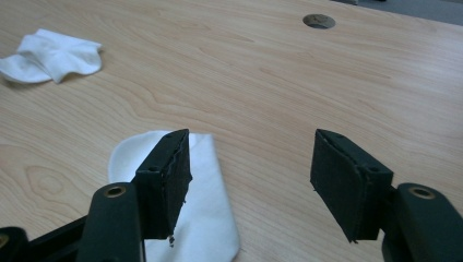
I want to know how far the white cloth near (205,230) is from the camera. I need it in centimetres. It's about 15.6 cm away.
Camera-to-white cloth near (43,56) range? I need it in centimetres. Maybe 27.7 cm.
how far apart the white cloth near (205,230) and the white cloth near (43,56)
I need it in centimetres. Approximately 28.3 cm.
